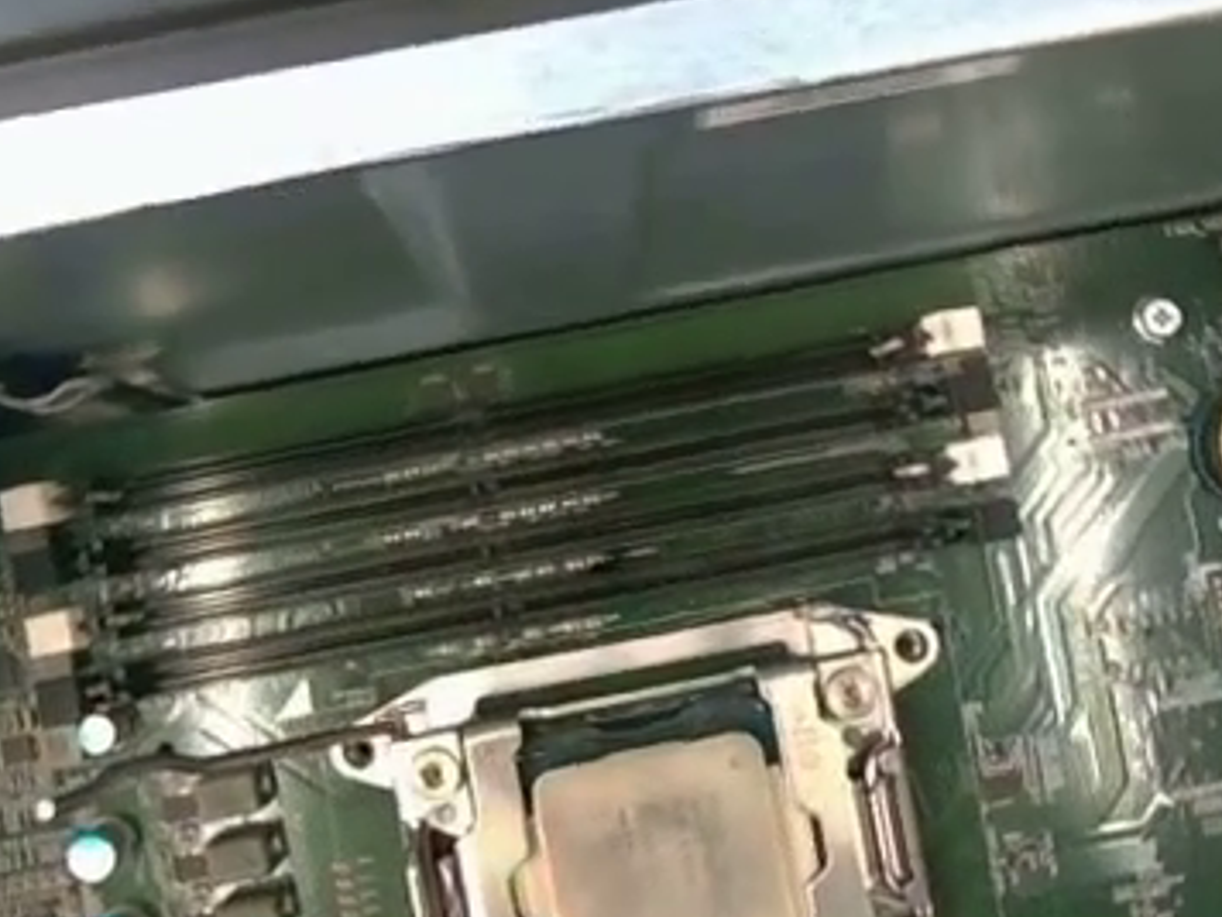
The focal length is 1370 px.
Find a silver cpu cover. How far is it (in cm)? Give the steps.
Pixel: (667, 791)
Opposite edges: (415, 916), (911, 823)
Apparent span = sqrt((911 - 415)**2 + (916 - 823)**2) = 505 px
Actual span ~ 8.2 cm
Distance from the camera = focal length * actual span / apparent span = 1370 * 8.2 / 505 = 22.2 cm
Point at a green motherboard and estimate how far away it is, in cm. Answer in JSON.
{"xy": [1203, 671], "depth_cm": 23.0}
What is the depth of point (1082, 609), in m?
0.229
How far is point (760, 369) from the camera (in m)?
0.227
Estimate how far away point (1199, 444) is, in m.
0.230
